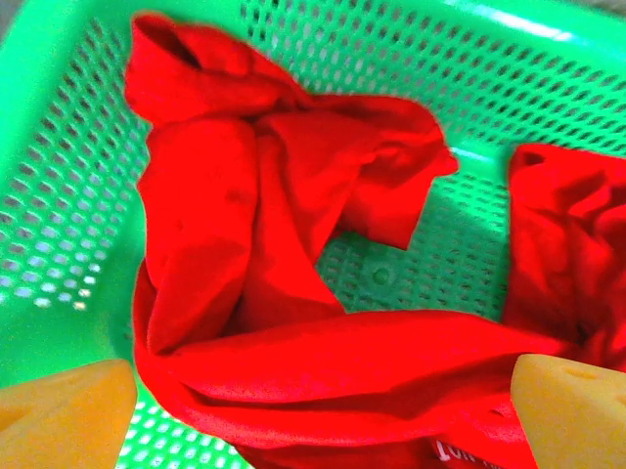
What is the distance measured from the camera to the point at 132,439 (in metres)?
0.206

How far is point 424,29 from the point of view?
7.43 inches

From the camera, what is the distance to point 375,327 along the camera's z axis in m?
0.146

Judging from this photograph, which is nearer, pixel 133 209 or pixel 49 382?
pixel 49 382

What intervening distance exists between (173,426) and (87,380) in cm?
15.3

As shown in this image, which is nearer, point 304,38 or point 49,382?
point 49,382

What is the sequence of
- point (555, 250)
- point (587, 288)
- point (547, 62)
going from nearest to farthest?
point (547, 62)
point (587, 288)
point (555, 250)

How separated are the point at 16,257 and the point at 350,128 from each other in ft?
0.544

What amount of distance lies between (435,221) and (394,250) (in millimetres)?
34

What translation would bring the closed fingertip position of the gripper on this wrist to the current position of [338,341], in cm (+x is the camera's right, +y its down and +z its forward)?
(0.6, 0.5, 4.6)

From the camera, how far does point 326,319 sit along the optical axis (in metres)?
0.149

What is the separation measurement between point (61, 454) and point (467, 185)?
9.71 inches

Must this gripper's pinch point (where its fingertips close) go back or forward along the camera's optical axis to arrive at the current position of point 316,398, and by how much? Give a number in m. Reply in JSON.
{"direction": "forward", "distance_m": 0.043}

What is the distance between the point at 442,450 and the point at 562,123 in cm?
18.9

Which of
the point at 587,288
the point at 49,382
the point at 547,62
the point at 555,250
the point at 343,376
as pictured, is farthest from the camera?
the point at 555,250

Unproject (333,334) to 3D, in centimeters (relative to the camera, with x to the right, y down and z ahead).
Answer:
(0.6, 3.7, 14.1)

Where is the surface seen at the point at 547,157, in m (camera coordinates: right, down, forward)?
(0.141, -0.047, 0.231)

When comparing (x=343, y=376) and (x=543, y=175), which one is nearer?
(x=343, y=376)

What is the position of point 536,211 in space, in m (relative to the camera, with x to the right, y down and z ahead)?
(0.138, -0.015, 0.237)

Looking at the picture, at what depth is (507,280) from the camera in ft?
0.787

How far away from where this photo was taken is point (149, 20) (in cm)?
19.0

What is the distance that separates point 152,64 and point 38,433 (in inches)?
7.01

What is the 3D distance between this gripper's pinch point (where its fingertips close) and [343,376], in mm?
47

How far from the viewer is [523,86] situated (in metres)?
0.201

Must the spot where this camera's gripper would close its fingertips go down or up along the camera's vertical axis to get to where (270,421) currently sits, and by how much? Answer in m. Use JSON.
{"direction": "down", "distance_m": 0.032}

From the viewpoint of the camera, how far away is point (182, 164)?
17.4cm

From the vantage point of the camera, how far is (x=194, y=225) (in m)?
0.160
